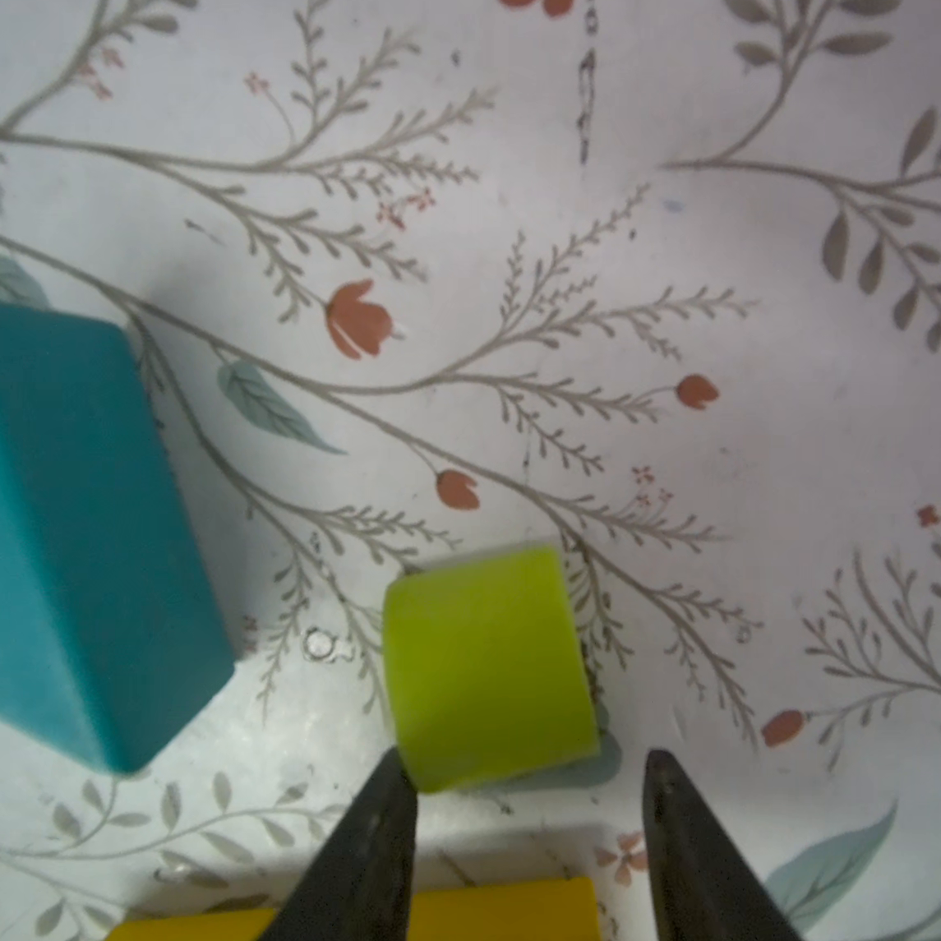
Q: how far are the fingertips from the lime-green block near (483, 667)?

1.0 inches.

